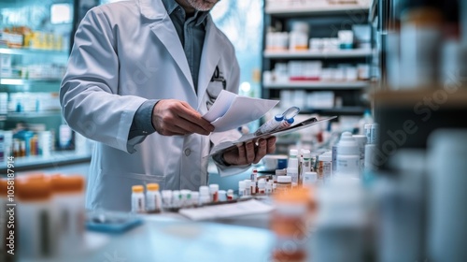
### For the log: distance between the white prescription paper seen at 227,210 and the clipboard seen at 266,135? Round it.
0.3 m

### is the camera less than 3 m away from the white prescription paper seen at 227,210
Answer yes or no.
yes

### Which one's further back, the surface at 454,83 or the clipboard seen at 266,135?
the clipboard seen at 266,135

